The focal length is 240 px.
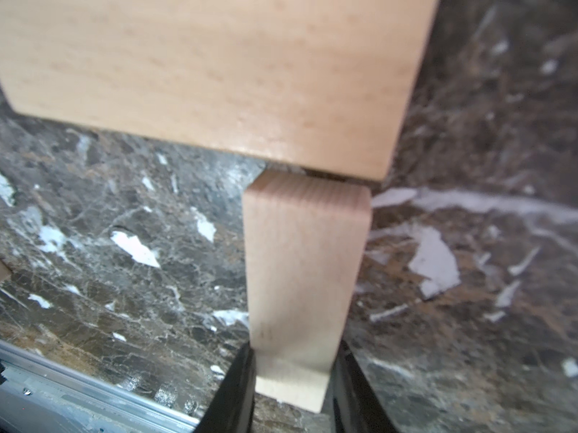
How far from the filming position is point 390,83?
0.038m

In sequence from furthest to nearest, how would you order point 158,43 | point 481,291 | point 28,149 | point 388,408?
point 388,408, point 28,149, point 481,291, point 158,43

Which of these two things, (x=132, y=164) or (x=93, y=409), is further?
(x=93, y=409)

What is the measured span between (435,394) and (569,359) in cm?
4.4

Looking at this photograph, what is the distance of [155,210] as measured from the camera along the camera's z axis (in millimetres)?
87

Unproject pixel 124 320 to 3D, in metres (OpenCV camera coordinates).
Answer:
(-0.091, 0.054, 0.135)

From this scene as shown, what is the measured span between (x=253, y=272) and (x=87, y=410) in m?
0.293

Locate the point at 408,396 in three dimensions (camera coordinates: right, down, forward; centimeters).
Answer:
(5.0, 7.0, 10.1)

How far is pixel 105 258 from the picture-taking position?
0.110m

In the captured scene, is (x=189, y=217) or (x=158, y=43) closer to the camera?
(x=158, y=43)

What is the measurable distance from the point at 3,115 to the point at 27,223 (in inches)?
2.01

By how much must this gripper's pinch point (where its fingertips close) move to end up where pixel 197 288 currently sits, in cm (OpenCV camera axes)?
(-4.0, -2.3, 0.8)

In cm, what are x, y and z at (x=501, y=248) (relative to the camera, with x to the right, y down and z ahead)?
(5.4, 0.8, 6.1)

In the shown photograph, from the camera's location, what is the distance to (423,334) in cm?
8.2

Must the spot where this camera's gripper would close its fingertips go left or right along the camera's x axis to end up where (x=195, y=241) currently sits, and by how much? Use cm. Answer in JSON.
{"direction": "left", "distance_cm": 3.6}

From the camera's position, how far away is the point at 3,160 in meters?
0.095

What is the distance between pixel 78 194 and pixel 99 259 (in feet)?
0.106

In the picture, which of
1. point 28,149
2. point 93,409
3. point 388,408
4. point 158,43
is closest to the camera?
point 158,43

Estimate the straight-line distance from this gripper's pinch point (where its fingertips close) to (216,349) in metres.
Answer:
0.050

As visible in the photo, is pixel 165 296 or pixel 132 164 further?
pixel 165 296

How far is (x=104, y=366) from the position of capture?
0.179 m

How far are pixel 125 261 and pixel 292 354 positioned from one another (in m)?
0.082

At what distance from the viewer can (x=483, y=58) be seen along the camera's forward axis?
0.044m

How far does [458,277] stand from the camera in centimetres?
6.8

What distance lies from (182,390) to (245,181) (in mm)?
161

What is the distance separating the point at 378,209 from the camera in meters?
0.064

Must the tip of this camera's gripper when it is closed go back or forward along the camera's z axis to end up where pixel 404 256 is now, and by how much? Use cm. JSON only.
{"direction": "back", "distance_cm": 2.6}
